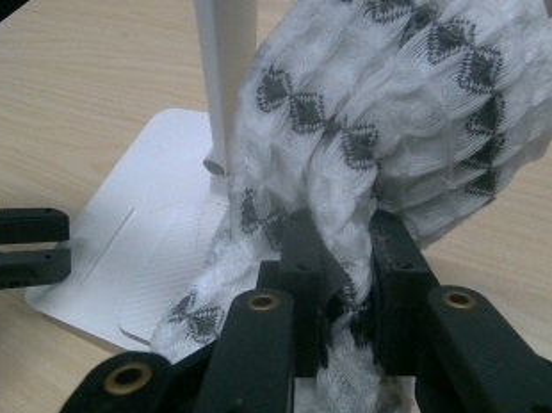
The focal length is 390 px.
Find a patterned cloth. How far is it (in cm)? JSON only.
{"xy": [403, 93], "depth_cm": 7.7}
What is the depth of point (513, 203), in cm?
23.1
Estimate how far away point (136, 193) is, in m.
0.26
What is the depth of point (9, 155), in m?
0.33
